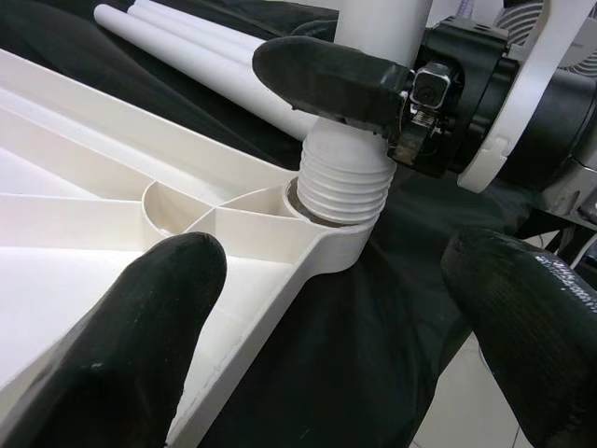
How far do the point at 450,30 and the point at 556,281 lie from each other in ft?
0.363

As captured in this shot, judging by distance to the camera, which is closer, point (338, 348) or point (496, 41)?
point (496, 41)

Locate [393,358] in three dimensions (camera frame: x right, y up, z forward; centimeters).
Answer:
(4.4, -6.7, 18.7)

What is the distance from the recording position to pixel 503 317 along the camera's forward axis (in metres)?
0.074

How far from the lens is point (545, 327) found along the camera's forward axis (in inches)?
2.55

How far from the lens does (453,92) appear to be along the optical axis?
0.444 feet

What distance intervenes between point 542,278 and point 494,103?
3.36 inches

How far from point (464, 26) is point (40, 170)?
257 millimetres

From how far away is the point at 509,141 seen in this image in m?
0.131

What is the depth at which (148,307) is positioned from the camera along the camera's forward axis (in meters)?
0.063

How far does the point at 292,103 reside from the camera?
6.29 inches

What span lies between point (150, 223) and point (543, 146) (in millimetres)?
170

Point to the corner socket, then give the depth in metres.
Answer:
(323, 238), 0.202 metres

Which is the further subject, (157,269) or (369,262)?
(369,262)

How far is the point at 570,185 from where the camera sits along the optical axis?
0.459 ft

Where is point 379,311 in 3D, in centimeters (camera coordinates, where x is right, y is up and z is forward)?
(4.2, -4.9, 21.1)

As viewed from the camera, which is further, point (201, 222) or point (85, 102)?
point (85, 102)

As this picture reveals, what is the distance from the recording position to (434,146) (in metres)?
0.147
